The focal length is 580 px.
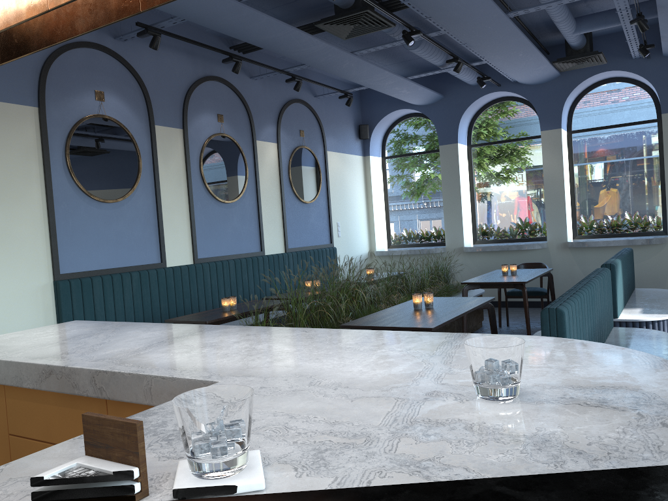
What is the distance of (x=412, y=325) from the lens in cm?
384

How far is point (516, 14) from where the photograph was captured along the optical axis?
19.4 ft

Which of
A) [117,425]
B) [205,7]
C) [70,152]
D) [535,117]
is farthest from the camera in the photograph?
[535,117]

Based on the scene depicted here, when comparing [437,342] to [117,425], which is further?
[437,342]

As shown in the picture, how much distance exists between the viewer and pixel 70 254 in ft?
17.3

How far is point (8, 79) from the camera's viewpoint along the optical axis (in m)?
4.86

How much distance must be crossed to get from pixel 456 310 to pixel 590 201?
5.57 metres

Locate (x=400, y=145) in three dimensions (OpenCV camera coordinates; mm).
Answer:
(1208, -1903, 10448)

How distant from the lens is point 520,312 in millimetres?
8626

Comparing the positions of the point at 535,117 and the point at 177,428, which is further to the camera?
the point at 535,117

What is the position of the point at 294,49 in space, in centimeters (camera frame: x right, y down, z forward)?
(-42, -216, 620)

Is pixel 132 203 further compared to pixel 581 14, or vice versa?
pixel 581 14

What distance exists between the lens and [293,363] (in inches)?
57.8

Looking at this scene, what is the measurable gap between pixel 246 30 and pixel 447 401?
204 inches

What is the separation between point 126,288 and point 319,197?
3.93 meters

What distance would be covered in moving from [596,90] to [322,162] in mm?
4289

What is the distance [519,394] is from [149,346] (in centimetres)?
121

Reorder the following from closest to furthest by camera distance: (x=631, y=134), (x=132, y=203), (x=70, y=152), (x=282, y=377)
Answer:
(x=282, y=377) < (x=70, y=152) < (x=132, y=203) < (x=631, y=134)

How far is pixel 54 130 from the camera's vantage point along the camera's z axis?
5.20 metres

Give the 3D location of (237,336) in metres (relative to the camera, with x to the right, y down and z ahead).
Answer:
(-0.32, 0.28, 1.92)

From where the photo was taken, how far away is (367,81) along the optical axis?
25.6 ft

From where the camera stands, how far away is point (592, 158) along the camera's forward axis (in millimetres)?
8840

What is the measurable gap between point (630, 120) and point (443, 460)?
909 centimetres
